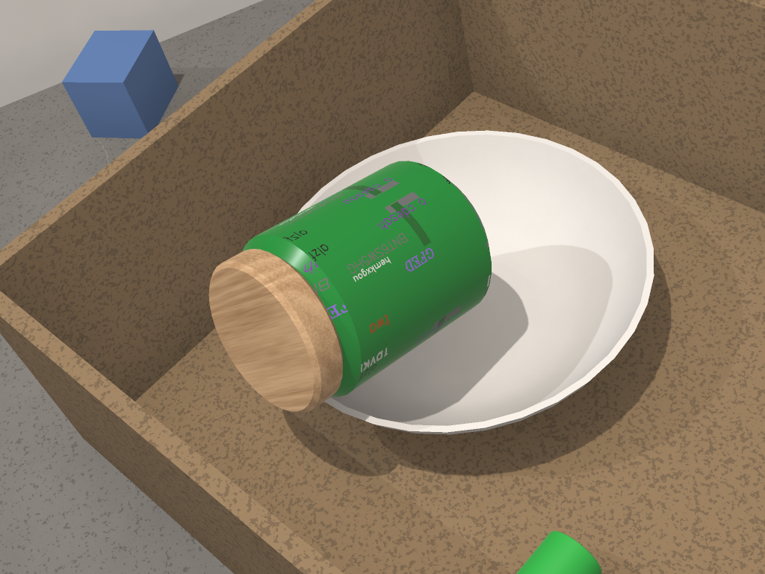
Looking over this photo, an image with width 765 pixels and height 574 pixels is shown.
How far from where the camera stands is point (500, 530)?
42.9 centimetres

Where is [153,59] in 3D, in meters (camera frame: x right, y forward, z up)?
(-0.141, 0.641, 0.141)

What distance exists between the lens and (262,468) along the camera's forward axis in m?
0.471

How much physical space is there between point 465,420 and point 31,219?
31.5 centimetres

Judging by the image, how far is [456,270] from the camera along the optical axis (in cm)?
42.2

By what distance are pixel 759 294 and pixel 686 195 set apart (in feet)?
0.234

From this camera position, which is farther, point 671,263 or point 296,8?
point 296,8

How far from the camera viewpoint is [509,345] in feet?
1.583

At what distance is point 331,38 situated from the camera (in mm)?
501

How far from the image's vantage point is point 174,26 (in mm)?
745

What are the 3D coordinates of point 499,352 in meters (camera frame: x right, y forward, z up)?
(0.054, 0.481, -0.030)

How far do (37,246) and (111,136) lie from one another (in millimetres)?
240

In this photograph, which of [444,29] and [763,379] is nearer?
[763,379]

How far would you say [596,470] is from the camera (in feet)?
1.436

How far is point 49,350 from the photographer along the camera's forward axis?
382 mm

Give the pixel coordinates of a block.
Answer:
(121, 84)

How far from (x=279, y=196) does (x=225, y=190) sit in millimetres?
38

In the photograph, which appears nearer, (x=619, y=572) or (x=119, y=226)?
(x=619, y=572)
